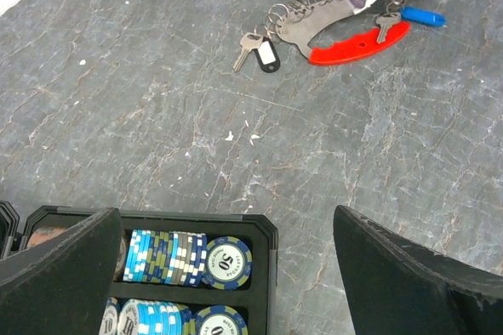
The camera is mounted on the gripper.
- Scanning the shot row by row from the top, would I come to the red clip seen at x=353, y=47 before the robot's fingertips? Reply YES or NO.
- YES.
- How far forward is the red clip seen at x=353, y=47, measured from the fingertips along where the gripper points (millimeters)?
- The red clip seen at x=353, y=47 is 270 mm ahead.
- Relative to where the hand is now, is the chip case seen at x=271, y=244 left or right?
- Looks like right.
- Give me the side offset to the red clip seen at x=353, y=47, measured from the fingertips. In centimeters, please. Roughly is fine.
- It comes to 14 cm right.
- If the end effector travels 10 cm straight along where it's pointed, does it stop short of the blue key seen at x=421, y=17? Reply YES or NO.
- YES
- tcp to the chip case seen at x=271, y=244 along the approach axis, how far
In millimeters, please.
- 49 mm.
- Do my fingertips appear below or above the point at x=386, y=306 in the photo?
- In the photo, the fingertips are above the point at x=386, y=306.
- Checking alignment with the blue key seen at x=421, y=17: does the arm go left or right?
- The blue key seen at x=421, y=17? right.
